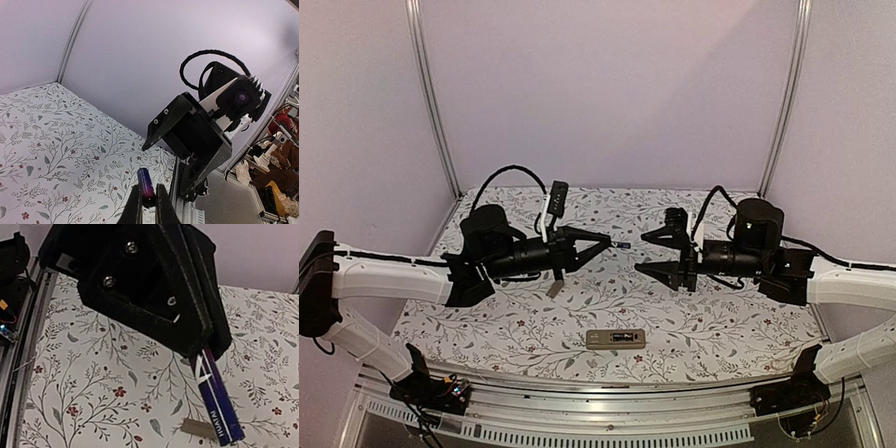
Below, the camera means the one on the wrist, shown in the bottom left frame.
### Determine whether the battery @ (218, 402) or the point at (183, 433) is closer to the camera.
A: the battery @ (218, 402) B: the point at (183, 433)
A

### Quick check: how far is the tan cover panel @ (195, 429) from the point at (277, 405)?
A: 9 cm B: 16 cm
B

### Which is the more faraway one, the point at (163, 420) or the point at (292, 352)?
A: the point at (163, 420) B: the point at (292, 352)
B

